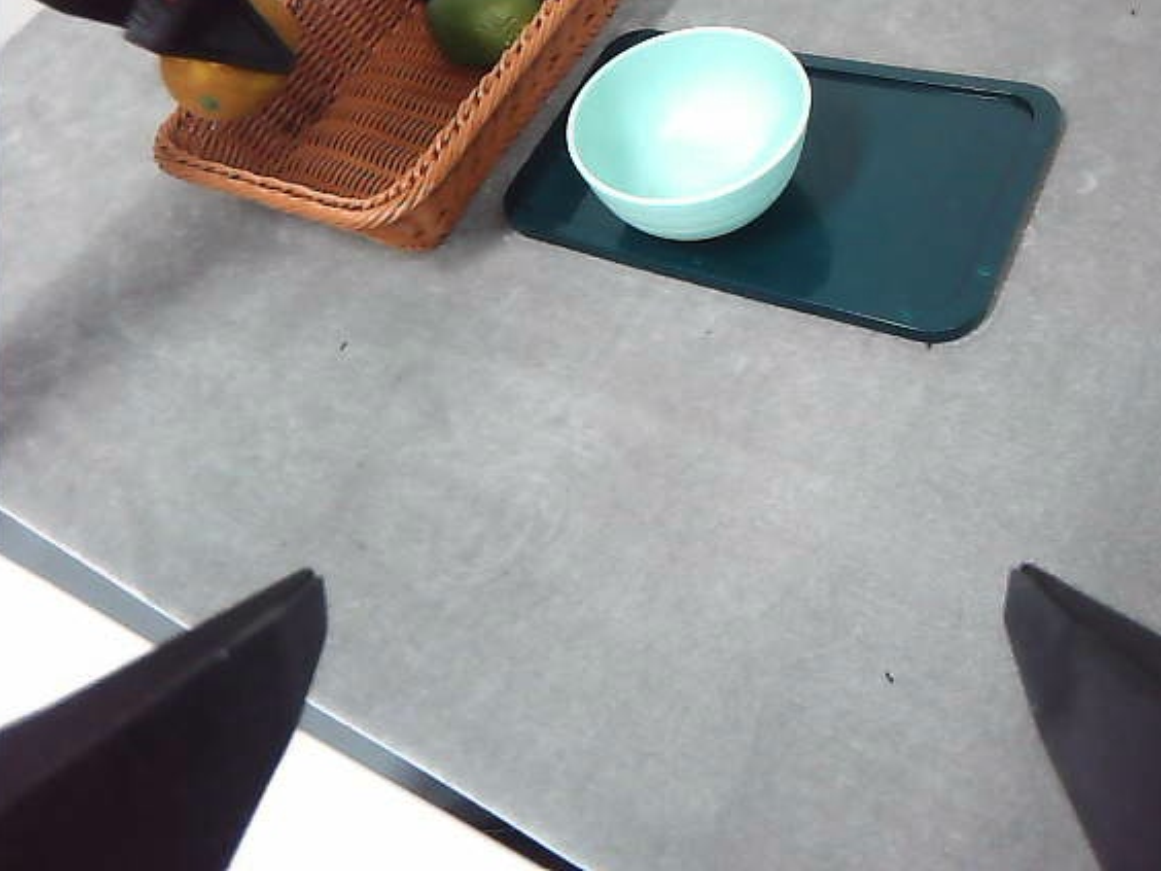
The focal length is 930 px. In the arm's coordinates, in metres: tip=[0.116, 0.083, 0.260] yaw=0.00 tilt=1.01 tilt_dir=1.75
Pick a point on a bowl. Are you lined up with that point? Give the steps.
Bowl: pixel (690, 130)
Spot straight below the gripper: (860, 869)
Error right in the image ≈ -0.047 m
Error up in the image ≈ 0.352 m
Image right, in the arm's axes = (cos(yaw), sin(yaw)) = (cos(0.00), sin(0.00)) = (1.000, 0.000)
Image up, in the arm's axes = (-sin(yaw), cos(yaw)) = (0.000, 1.000)
Move = error right * image right + error up * image up = -0.047 * (1.000, 0.000) + 0.352 * (0.000, 1.000) = (-0.047, 0.352) m
Target = tip + move = (0.116, 0.083) + (-0.047, 0.352) = (0.069, 0.435) m
Length of the move = sqrt((-0.047)^2 + 0.352^2) = 0.355 m
Lined up (within 0.02 m)? 0.355 >= 0.02, so no
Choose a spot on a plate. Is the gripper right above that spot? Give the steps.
Plate: pixel (917, 192)
Spot straight below the gripper: (860, 869)
Error right in the image ≈ 0.064 m
Error up in the image ≈ 0.299 m
Image right, in the arm's axes = (cos(yaw), sin(yaw)) = (cos(0.00), sin(0.00)) = (1.000, 0.000)
Image up, in the arm's axes = (-sin(yaw), cos(yaw)) = (0.000, 1.000)
Move = error right * image right + error up * image up = 0.064 * (1.000, 0.000) + 0.299 * (0.000, 1.000) = (0.064, 0.299) m
Target = tip + move = (0.116, 0.083) + (0.064, 0.299) = (0.180, 0.382) m
Length of the move = sqrt(0.064^2 + 0.299^2) = 0.306 m
Lined up (within 0.02 m)? 0.306 >= 0.02, so no
